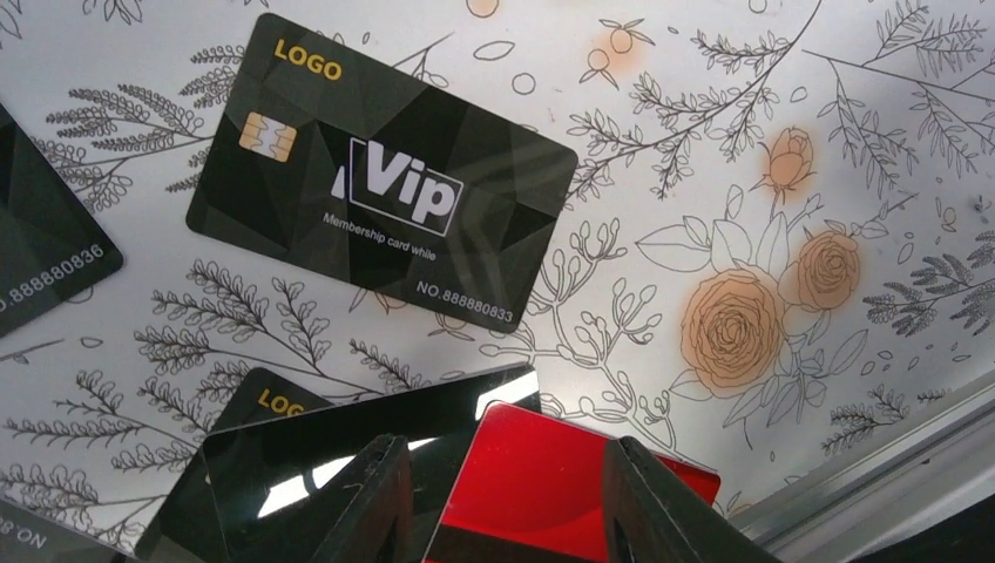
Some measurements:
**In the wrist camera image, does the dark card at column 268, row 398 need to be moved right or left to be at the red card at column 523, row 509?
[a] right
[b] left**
a

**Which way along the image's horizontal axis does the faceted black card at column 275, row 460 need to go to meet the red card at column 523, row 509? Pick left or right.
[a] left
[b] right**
b

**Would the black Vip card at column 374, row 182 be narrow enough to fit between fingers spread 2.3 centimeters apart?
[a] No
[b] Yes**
a

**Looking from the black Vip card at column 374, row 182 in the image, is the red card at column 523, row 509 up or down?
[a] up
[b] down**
b

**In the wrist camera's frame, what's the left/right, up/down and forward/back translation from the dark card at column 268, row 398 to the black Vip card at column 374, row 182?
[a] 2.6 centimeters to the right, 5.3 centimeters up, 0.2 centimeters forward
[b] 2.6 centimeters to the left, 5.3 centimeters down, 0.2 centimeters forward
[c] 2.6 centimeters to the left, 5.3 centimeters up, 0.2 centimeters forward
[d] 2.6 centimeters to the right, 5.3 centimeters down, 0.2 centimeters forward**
a

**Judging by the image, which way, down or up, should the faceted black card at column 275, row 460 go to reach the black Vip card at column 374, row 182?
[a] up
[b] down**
a

